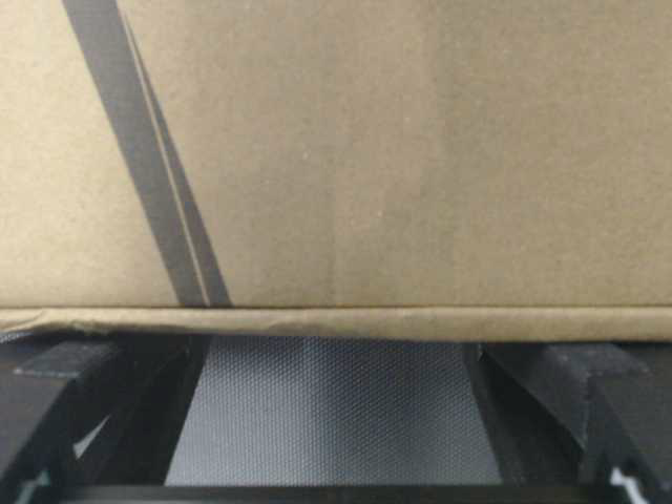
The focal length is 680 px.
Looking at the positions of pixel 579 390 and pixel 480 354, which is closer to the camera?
pixel 579 390

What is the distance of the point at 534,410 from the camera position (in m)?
0.123

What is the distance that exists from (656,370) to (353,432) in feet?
0.303

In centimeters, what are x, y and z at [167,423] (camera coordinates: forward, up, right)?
(12.4, -2.9, -3.0)

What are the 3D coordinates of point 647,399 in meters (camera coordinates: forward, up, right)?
(0.081, -0.016, 0.038)

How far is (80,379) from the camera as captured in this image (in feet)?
0.289

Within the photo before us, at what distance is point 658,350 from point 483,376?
0.132 feet

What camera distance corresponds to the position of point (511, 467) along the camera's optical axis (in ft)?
0.387

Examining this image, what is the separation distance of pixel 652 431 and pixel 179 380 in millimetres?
84

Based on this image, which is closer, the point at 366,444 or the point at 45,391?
the point at 45,391

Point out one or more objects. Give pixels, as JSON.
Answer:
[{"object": "box", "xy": [420, 158]}]

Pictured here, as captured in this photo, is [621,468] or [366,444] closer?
[621,468]

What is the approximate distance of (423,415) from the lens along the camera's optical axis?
0.167 metres

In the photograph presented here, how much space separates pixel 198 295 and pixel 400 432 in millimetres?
90

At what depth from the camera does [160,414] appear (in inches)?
4.89

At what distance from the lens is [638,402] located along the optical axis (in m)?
0.081

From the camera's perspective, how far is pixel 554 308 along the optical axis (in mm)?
93

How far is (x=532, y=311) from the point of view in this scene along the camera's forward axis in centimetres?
9.3
